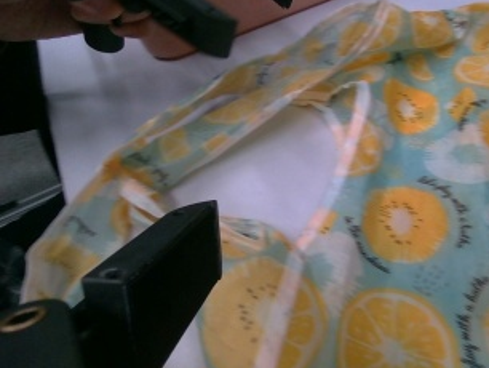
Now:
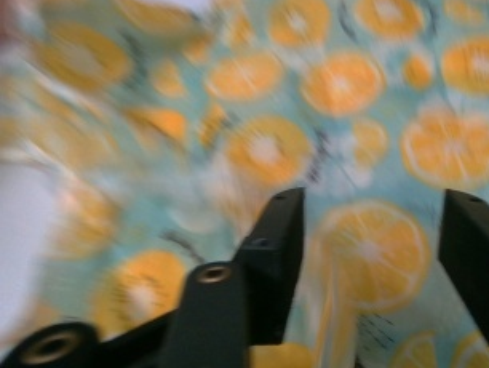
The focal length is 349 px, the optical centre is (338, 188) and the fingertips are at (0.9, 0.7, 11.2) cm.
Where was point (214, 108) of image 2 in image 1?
[465, 90]
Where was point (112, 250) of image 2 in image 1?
[380, 177]
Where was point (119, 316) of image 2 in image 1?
[384, 225]
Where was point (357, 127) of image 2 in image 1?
out of view
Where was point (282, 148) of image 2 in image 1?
out of view
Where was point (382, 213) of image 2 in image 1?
out of view
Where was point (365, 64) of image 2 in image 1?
out of view
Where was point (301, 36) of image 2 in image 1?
out of view
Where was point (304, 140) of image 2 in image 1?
out of view
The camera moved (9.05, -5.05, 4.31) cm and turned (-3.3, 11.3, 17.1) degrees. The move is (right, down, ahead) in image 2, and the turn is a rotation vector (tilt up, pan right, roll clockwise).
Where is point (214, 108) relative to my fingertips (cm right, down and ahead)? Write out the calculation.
In image 1: (465, 90)
Lens distortion: small
Without the rotation = (465, 90) rotated by (3.3, -11.3, -17.1) degrees = (358, 50)
Parallax in x = 358 − 214 = 144 px
Pixels from centre = 358 − 338 = 20 px
Depth = (focal length × move right − pixels from centre × move ahead) ÷ parallax = (349 × 9.05 − 20 × 4.31) ÷ 144 = (3158.45 − 86.2) ÷ 144 = 3072.25 ÷ 144 = 21.3 cm
Right of the camera = (x − centre x) × depth ÷ focal length = (214 − 338) × 21.3 ÷ 349 = -7.6 cm
Down from the camera = (y − centre y) × depth ÷ focal length = (108 − 188) × 21.3 ÷ 349 = -4.9 cm
Offset = (right, down, depth) − fingertips = (-7.6, -4.9, 21.3) − (0.9, 0.7, 11.2) = (-8.5, -5.6, 10.1) cm
Between the fingers? no
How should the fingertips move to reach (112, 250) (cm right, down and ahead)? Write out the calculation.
In image 1: (380, 177)
Lens distortion: small
Without the rotation = (380, 177) rotated by (3.3, -11.3, -17.1) degrees = (304, 155)
Parallax in x = 304 − 112 = 192 px
Pixels from centre = 304 − 338 = -34 px
Depth = (focal length × move right − pixels from centre × move ahead) ÷ parallax = (349 × 9.05 − (-34) × 4.31) ÷ 192 = (3158.45 − (-146.54)) ÷ 192 = 3304.99 ÷ 192 = 17.2 cm
Right of the camera = (x − centre x) × depth ÷ focal length = (112 − 338) × 17.2 ÷ 349 = -11.1 cm
Down from the camera = (y − centre y) × depth ÷ focal length = (250 − 188) × 17.2 ÷ 349 = 3.1 cm
Offset = (right, down, depth) − fingertips = (-11.1, 3.1, 17.2) − (0.9, 0.7, 11.2) = (-12.0, 2.4, 6.0) cm
Between the fingers? no
